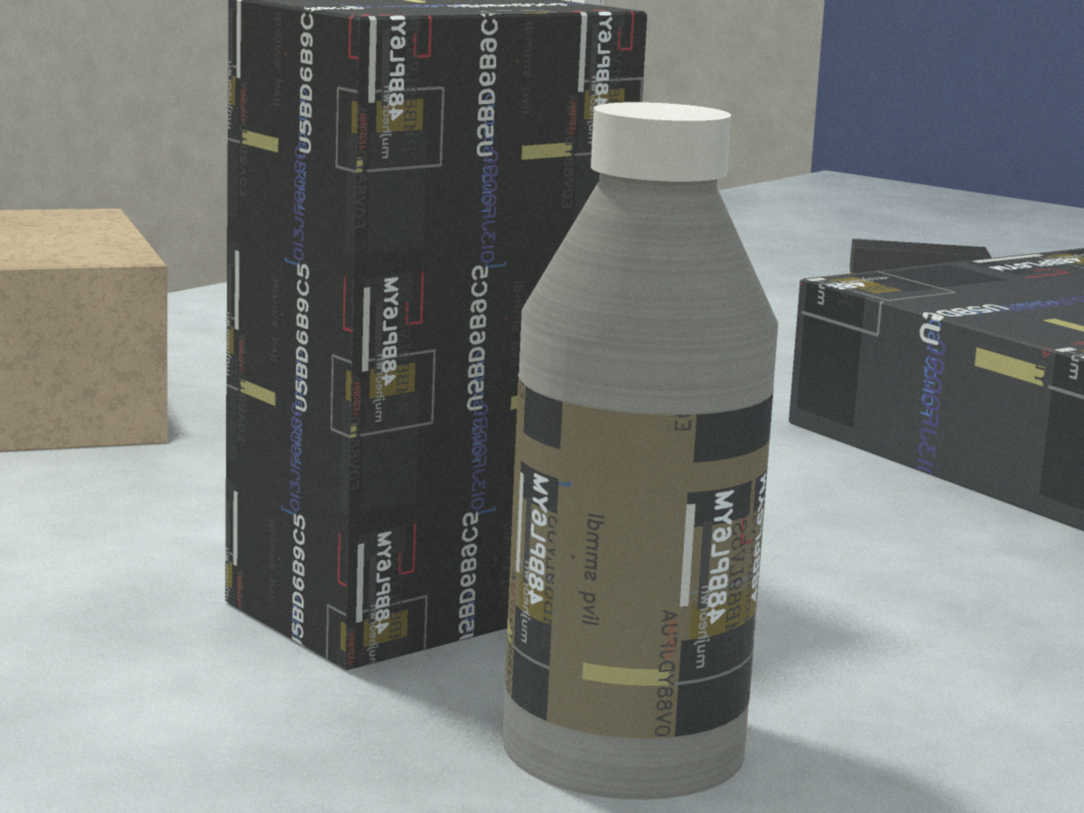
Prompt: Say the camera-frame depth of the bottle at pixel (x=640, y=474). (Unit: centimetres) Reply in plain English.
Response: I'd say 44.2cm.

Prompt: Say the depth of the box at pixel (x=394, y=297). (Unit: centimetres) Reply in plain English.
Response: I'd say 50.7cm.

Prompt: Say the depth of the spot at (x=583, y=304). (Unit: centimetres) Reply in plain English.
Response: I'd say 44.1cm.

